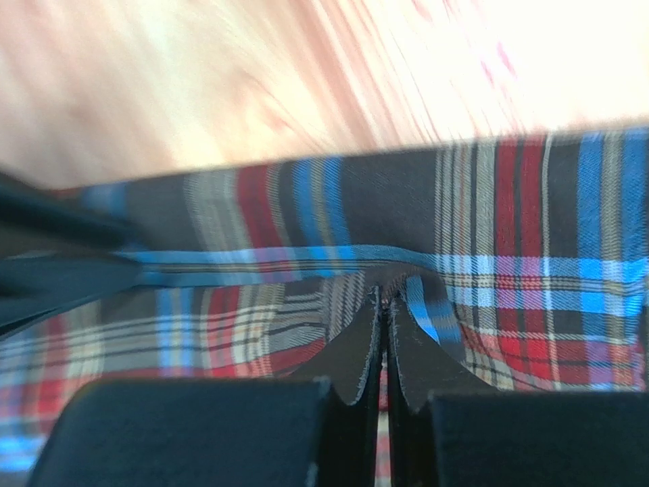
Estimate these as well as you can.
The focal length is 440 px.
Input: Estimate the straight-line distance from the gripper tips to the plaid shirt @ (561, 239). In inches, please. Round it. Tell me briefly.
Output: Roughly 3 inches.
